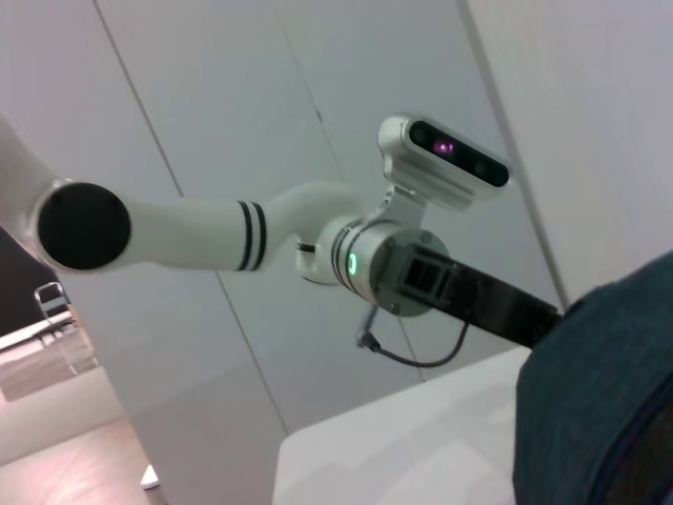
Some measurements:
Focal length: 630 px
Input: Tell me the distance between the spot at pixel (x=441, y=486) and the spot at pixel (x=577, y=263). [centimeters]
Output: ~75.8 cm
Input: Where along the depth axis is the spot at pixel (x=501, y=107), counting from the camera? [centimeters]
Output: ~128.7 cm
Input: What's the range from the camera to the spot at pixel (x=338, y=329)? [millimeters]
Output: ~1492 mm
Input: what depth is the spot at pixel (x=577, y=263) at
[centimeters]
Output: ~122.2 cm
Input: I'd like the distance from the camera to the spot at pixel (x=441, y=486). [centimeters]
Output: ~58.3 cm
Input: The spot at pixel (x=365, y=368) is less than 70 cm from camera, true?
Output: No
